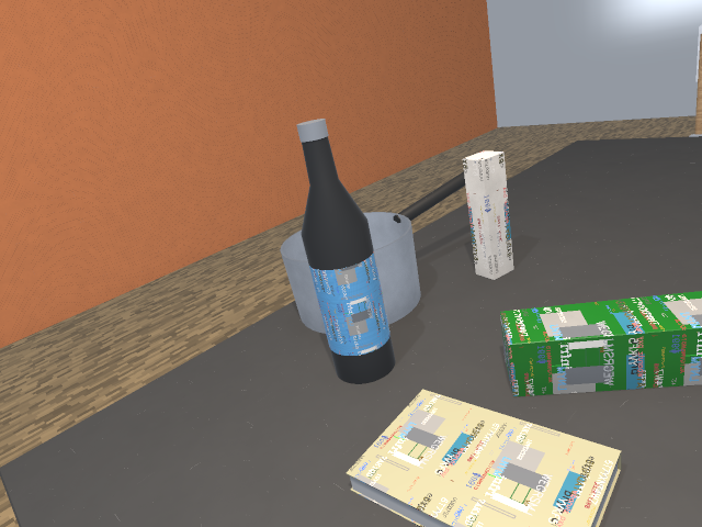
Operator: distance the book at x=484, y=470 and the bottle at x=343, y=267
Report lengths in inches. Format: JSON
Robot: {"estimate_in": 9.3}
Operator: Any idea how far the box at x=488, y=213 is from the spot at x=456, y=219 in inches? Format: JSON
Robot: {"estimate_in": 13.2}
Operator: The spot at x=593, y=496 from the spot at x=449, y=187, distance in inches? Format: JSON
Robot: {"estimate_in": 21.2}
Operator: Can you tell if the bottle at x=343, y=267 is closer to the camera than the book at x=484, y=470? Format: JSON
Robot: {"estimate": false}
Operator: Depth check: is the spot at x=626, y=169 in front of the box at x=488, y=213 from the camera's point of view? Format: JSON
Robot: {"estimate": false}
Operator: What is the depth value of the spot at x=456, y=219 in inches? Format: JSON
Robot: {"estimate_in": 41.6}
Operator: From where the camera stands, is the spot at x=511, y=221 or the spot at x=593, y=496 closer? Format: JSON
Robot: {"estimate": "spot at x=593, y=496"}
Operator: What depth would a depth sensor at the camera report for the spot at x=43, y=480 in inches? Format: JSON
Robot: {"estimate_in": 21.4}
